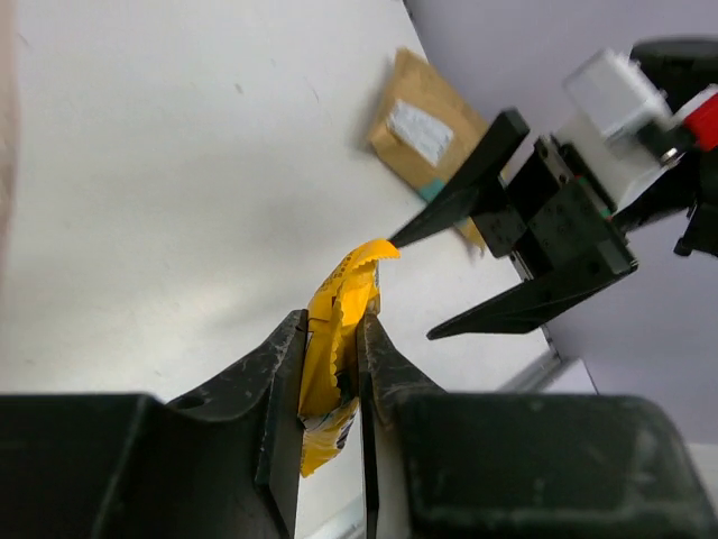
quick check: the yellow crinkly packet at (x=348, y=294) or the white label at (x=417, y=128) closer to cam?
That would be the yellow crinkly packet.
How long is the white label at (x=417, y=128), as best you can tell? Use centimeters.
8.9cm, roughly.
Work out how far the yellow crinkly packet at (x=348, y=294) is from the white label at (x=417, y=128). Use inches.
Roughly 20.1in.
